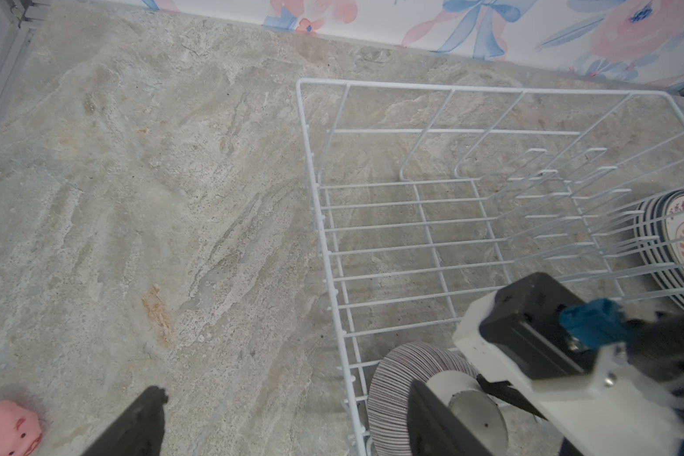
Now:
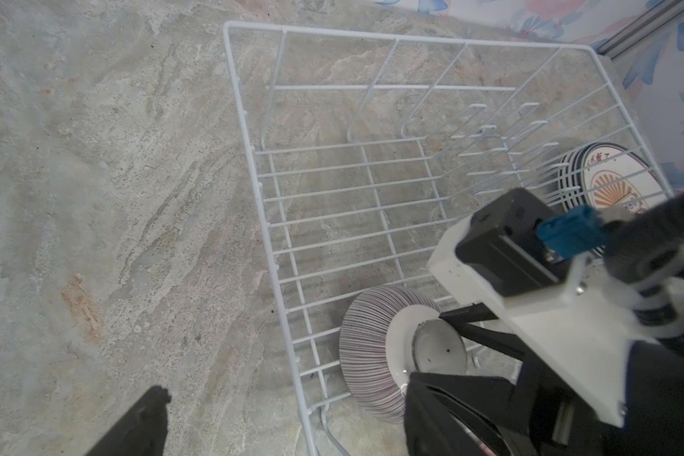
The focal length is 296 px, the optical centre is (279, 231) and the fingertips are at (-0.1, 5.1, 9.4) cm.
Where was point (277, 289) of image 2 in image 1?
[336, 315]
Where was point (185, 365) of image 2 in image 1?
[240, 377]
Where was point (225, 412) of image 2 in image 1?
[274, 428]
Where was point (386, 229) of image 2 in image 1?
[438, 266]
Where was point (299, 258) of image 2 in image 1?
[350, 287]
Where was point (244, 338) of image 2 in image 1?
[294, 359]
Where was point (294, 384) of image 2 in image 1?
[348, 405]
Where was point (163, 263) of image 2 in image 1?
[226, 281]
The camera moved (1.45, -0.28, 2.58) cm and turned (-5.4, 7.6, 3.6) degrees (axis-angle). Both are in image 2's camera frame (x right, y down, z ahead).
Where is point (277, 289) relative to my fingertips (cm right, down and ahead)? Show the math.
Match in image 1: (336, 315)
Lens distortion: small
With the camera's turn undone = (336, 315) rotated by (5.4, -7.6, -3.6) degrees = (299, 282)
Disparity in x = 299 - 277 = 22 px
Pixels from centre = 299 - 279 = 20 px
Depth = (focal length * move right - pixels from centre * move ahead) / disparity = (296 * 1.45 - 20 * 2.58) / 22 = (429.2 - 51.6) / 22 = 377.6 / 22 = 17.2 cm
Right of the camera ≈ -0.1 cm
Down from the camera ≈ 3.2 cm
Offset = (right, down, depth) - fingertips = (-0.1, 3.2, 17.2) - (-0.1, 5.1, 9.4) = (0.0, -1.9, 7.8) cm
Between the fingers? no
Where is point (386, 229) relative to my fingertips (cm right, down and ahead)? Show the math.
Match in image 1: (438, 266)
Lens distortion: small
With the camera's turn undone = (438, 266) rotated by (5.4, -7.6, -3.6) degrees = (391, 228)
Disparity in x = 391 - 386 = 5 px, too small to triangulate
Estimated depth ≈ 32.1 cm
Right of the camera = (x - centre x) * depth / focal length = (386 - 279) * 32.1 / 296 = 11.6 cm
Down from the camera = (y - centre y) * depth / focal length = (229 - 231) * 32.1 / 296 = -0.2 cm
Offset = (right, down, depth) - fingertips = (11.6, -0.2, 32.1) - (-0.1, 5.1, 9.4) = (11.7, -5.3, 22.7) cm
Between the fingers? no
